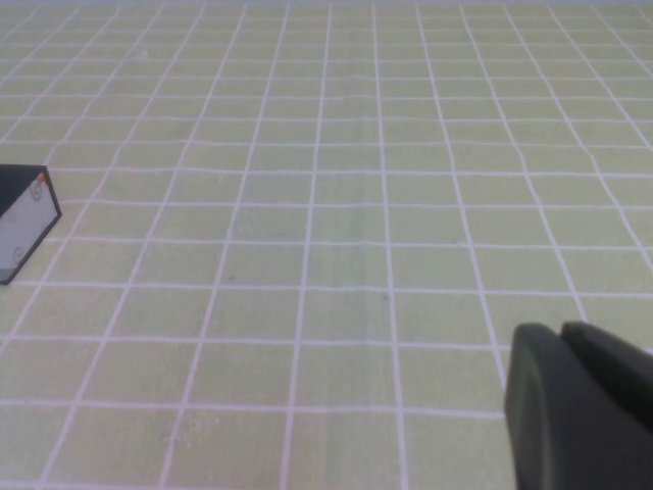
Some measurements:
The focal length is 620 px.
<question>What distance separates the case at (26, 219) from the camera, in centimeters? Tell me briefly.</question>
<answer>In this image, the depth of the case at (26, 219) is roughly 35 centimeters.</answer>
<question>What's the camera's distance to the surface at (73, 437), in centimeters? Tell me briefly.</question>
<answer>From the lens, the surface at (73, 437) is about 27 centimeters away.</answer>
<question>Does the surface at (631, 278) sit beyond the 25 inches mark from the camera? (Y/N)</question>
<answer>N</answer>
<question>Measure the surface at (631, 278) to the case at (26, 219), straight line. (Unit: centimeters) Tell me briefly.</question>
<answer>The estimated distance from the case at (26, 219) to the surface at (631, 278) is 33 centimeters.</answer>
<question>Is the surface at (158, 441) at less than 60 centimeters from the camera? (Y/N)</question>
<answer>Y</answer>
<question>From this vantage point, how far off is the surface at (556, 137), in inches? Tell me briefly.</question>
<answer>From the lens, the surface at (556, 137) is about 18 inches away.</answer>
